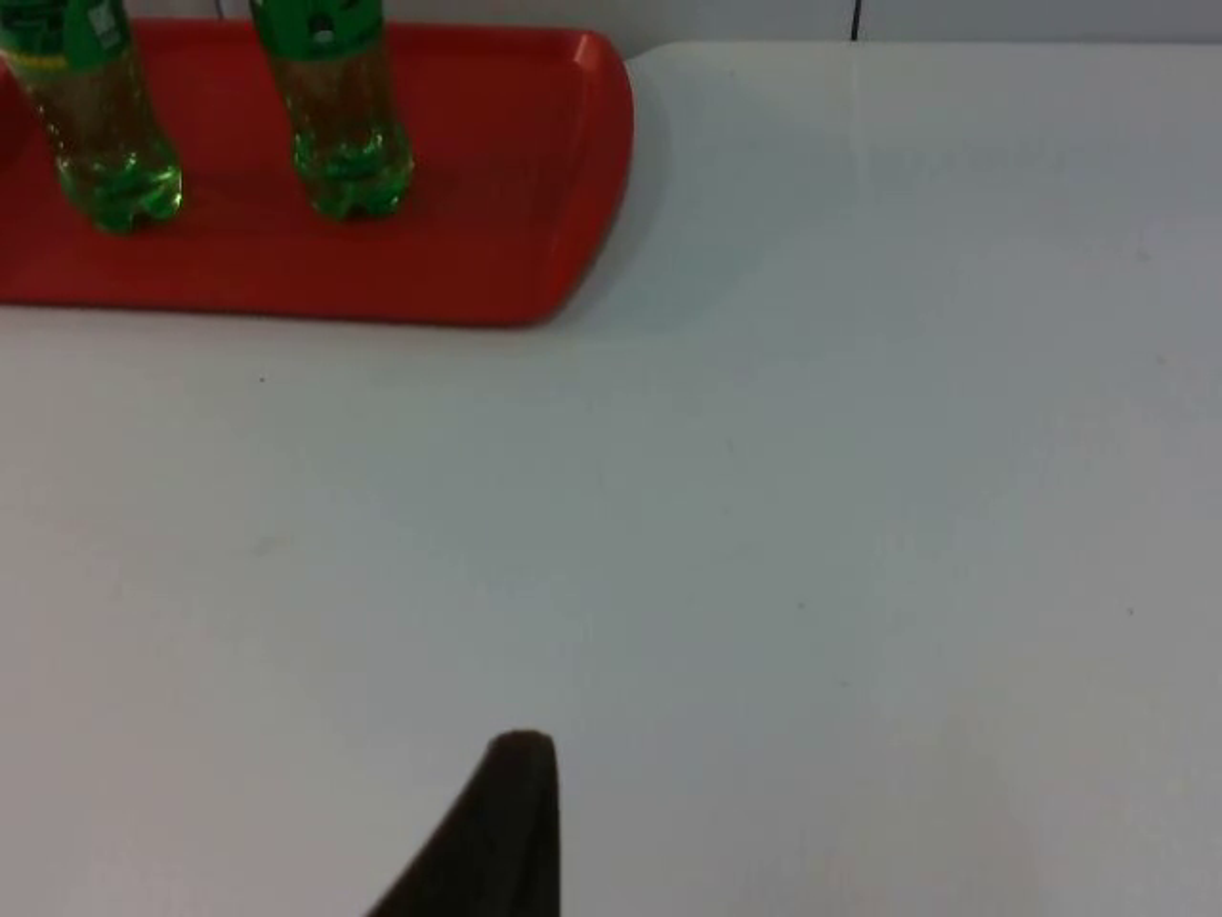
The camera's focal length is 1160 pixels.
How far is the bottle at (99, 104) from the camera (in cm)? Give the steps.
Real span ≈ 5.3 cm
Opposite edges: (42, 125), (144, 88)
Span in the image = √((144 - 42)² + (125 - 88)²) = 109 px
Depth = focal length · real span / span in the image = 1160 · 5.3 / 109 = 56.4 cm
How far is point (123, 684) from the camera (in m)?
0.450
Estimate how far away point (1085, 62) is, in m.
0.700
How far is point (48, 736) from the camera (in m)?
0.438
